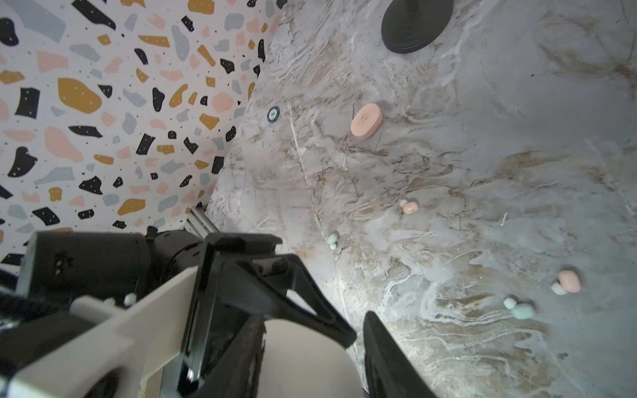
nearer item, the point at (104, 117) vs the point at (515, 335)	the point at (515, 335)
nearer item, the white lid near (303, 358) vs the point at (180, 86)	the white lid near (303, 358)
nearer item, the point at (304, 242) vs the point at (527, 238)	the point at (527, 238)
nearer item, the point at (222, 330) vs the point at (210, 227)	the point at (222, 330)
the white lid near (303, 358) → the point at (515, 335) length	31.6 cm
